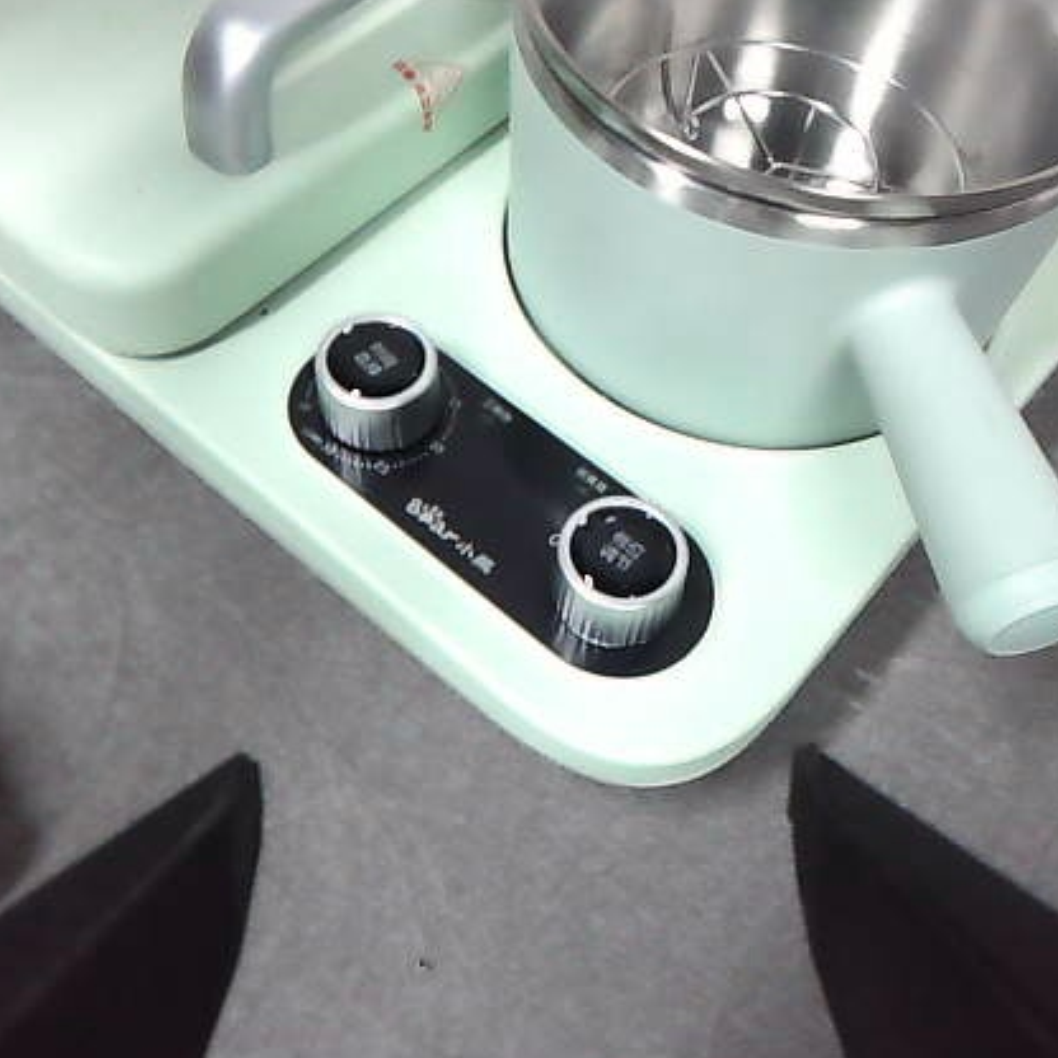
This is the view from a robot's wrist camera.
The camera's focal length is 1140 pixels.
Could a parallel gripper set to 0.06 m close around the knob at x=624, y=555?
Yes.

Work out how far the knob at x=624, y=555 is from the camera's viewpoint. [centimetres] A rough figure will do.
28

